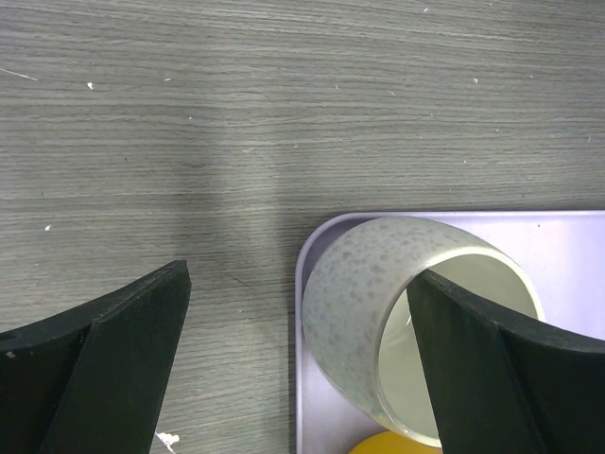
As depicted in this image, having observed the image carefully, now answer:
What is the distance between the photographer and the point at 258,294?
207mm

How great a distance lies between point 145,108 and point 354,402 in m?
0.170

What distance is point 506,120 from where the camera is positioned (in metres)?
0.244

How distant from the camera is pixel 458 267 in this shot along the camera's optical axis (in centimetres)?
16.4

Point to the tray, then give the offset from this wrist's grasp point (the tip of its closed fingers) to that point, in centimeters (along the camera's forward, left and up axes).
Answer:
[567,246], offset (11.0, -19.0, 0.4)

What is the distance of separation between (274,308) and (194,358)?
5.1cm

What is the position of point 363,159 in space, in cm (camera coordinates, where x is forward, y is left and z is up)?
(21.9, -3.6, 4.1)

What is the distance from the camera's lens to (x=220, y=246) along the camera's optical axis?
0.200 metres

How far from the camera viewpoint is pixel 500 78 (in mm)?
241

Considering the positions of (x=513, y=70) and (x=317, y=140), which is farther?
(x=513, y=70)

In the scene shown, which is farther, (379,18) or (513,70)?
(513,70)

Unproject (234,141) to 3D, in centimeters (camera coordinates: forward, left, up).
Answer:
(19.9, 3.7, 4.7)

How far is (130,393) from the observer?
99mm

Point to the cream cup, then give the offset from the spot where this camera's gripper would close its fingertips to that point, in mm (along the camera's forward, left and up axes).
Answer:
(364, 303), offset (-13, -25, -10)

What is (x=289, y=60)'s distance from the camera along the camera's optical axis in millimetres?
205

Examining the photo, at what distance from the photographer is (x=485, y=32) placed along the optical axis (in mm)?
236

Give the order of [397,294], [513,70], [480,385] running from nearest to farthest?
[480,385] < [397,294] < [513,70]

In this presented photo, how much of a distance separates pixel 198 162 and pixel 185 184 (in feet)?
0.045

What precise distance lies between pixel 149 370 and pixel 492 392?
0.093 m
